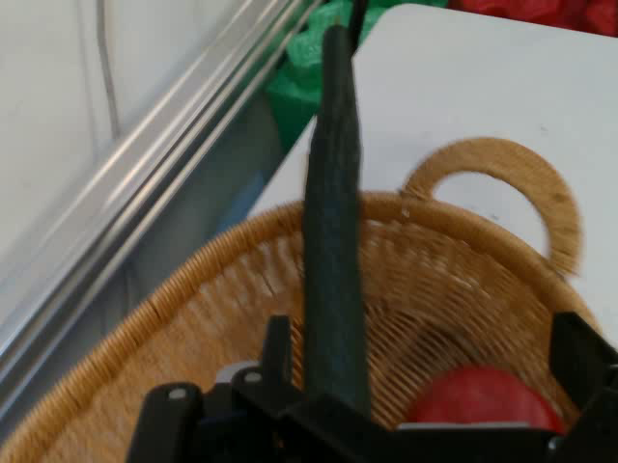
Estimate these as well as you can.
Pixel (391, 261) has a depth from the camera of thirty-seven centimetres.
Depth-wise, pixel (447, 123) exceeds pixel (323, 328) by twenty-two centimetres.
Pixel (70, 115) sits fifty-five centimetres from the camera.
Seen from the camera, pixel (399, 195) lies at a depth of thirty-five centimetres.
Checking pixel (227, 37) against pixel (538, 362), the farther from the camera turns out to be pixel (227, 37).
